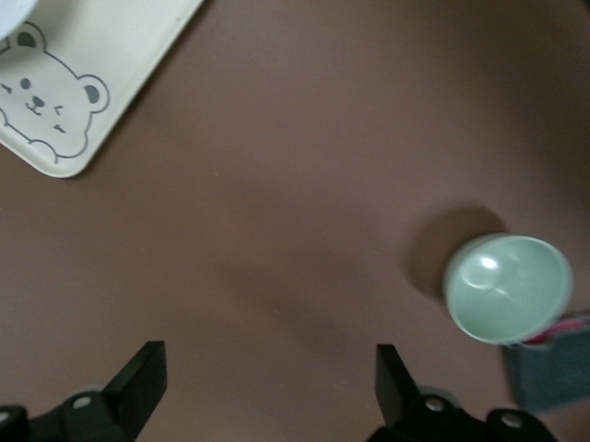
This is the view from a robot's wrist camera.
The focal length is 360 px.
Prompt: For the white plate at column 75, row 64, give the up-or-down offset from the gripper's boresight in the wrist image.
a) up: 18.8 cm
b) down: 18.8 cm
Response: a)

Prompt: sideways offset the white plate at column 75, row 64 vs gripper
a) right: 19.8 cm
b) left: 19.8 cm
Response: b)

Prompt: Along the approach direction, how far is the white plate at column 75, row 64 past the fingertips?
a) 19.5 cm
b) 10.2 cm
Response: a)

